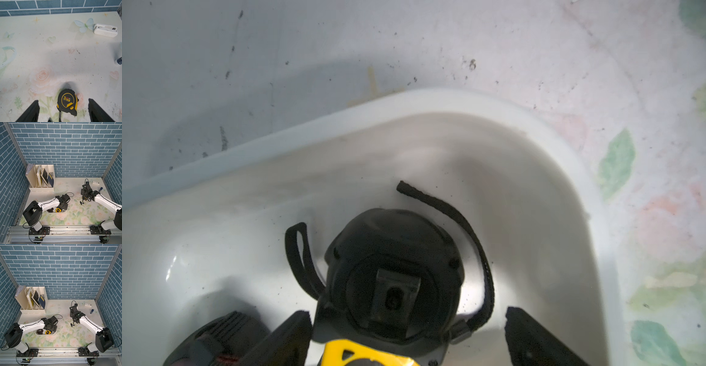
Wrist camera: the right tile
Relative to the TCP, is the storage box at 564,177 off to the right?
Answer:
yes
